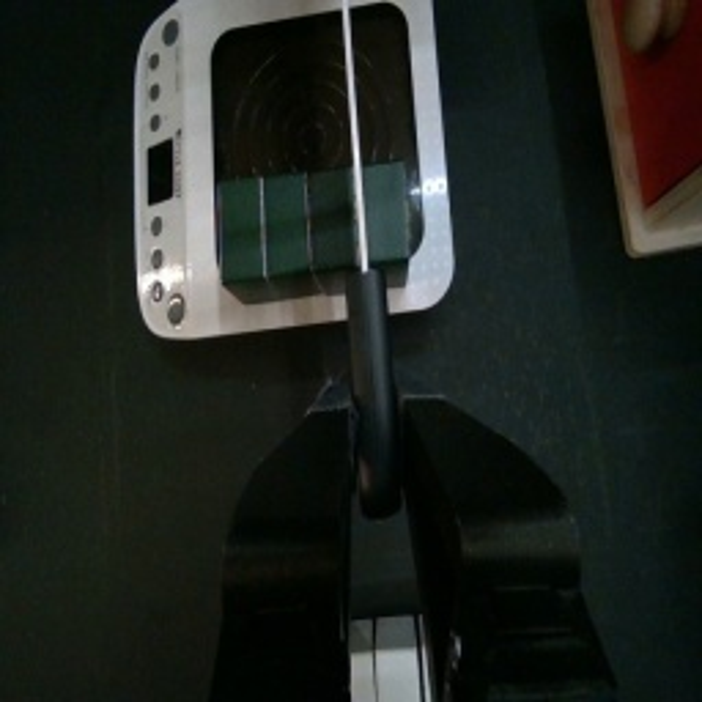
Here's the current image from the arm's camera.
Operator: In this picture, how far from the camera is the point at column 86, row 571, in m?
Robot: 0.256
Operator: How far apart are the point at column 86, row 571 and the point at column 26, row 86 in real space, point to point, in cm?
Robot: 25.4
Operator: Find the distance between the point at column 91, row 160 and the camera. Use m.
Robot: 0.288
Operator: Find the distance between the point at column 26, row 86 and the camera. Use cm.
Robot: 30.2
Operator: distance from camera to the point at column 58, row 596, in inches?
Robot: 10.1
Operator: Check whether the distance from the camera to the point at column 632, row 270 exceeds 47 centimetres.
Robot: no
